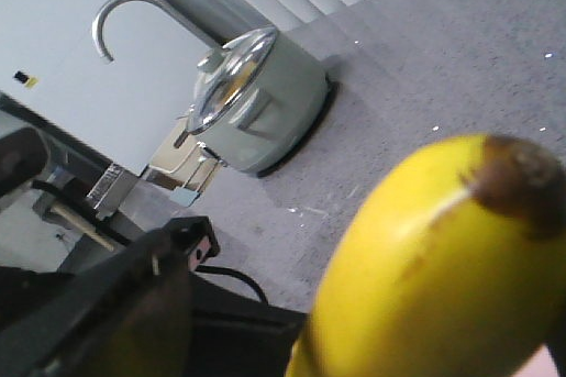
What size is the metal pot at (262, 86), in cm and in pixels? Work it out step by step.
True size ≈ 22.6 cm
Opposite edges: (210, 150), (295, 43)
Apparent size = √((295 − 210)² + (150 − 43)²) = 137 px
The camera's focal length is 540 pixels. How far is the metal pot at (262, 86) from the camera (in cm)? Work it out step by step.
Depth = focal length × true size / apparent size = 540 × 22.6 / 137 = 89.1 cm
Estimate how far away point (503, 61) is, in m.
0.610
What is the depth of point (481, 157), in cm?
7.9
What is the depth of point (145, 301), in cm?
9.8
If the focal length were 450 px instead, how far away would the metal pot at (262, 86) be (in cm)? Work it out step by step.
Depth = focal length × true size / apparent size = 450 × 22.6 / 137 = 74.2 cm
